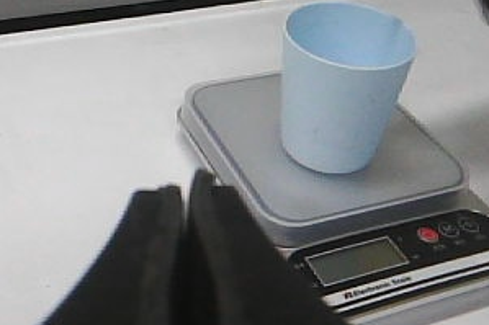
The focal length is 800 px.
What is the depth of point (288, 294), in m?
0.088
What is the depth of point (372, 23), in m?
0.481
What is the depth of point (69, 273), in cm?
44.1
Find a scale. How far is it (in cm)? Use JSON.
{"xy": [394, 239], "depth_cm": 45.5}
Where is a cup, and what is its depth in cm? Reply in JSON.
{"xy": [347, 51], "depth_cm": 49.3}
